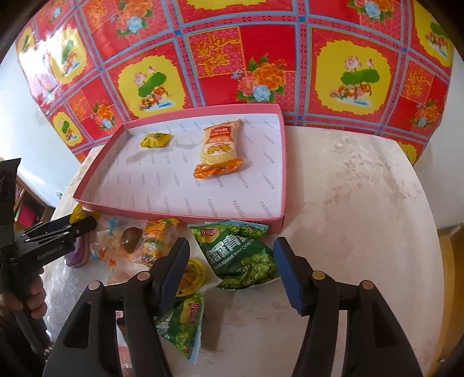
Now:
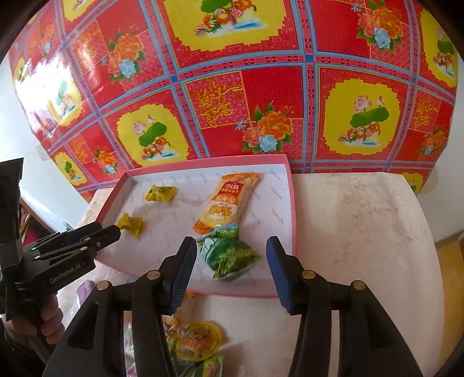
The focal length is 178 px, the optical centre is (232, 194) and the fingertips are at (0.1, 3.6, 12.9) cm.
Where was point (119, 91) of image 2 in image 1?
[124, 45]
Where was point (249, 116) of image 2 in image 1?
[244, 67]
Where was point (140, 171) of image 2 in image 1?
[136, 123]
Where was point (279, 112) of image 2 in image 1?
[273, 64]
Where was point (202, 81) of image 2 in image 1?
[203, 35]
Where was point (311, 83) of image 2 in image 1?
[303, 40]
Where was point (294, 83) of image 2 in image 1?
[288, 39]
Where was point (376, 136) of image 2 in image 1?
[367, 97]
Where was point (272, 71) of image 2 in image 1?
[267, 28]
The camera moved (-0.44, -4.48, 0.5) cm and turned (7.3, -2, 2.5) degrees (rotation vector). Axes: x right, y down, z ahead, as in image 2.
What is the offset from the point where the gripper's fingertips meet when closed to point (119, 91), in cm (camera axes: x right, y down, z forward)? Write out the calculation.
Same point in image 1: (124, 45)
Lens distortion: too large to triangulate
Depth ≈ 17.2 cm
Right of the camera ≈ -15.0 cm
Down from the camera ≈ -13.8 cm
Offset = (right, down, depth) - fingertips = (-15.0, -13.8, 17.2) - (0.1, 3.6, 12.9) = (-15.1, -17.4, 4.3) cm
Would closing now pinch that exact spot? no
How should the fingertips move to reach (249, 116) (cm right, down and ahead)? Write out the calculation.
Same point in image 1: (244, 67)
Lens distortion: too large to triangulate
Depth ≈ 19.5 cm
Right of the camera ≈ 2.0 cm
Down from the camera ≈ -9.2 cm
Offset = (right, down, depth) - fingertips = (2.0, -9.2, 19.5) - (0.1, 3.6, 12.9) = (1.9, -12.8, 6.6) cm
Would closing now pinch that exact spot? no
